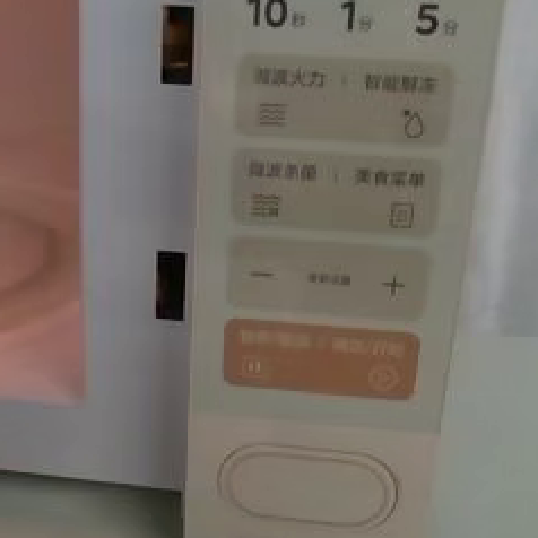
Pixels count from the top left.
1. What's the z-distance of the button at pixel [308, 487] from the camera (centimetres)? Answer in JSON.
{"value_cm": 28.9}
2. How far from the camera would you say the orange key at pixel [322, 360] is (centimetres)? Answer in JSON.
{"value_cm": 27.2}
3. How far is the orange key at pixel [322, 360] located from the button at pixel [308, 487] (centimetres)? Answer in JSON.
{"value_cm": 4.6}
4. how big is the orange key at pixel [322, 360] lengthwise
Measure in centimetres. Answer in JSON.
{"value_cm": 5.8}
